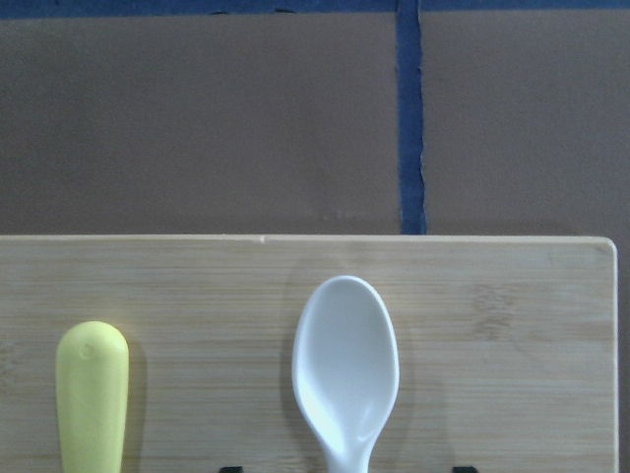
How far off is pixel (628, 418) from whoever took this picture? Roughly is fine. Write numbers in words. seventeen centimetres
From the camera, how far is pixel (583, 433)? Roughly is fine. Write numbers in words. fifteen centimetres
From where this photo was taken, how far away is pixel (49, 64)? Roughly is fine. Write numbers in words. seventeen centimetres
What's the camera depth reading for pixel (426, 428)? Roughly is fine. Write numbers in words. fifteen centimetres
